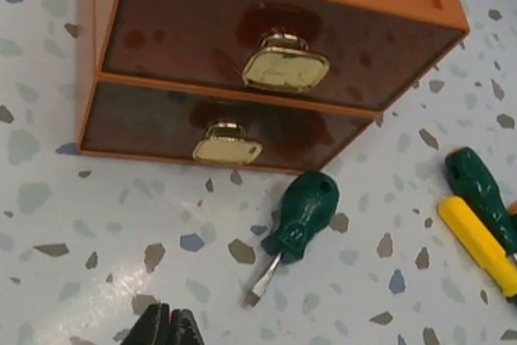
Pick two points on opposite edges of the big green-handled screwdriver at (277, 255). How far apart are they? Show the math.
Actual size ≈ 9.2 cm
Edges: (249, 303), (326, 175)
Size in the image = √((326 - 249)² + (303 - 175)²) = 149 px
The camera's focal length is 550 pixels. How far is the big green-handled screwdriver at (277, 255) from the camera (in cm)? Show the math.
Distance from the camera = focal length · actual size / size in the image = 550 · 9.2 / 149 = 34.0 cm
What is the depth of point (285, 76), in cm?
25.5
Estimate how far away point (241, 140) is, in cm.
30.6
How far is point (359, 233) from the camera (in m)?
0.373
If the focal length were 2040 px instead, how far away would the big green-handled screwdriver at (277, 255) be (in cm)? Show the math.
Distance from the camera = focal length · actual size / size in the image = 2040 · 9.2 / 149 = 126.0 cm
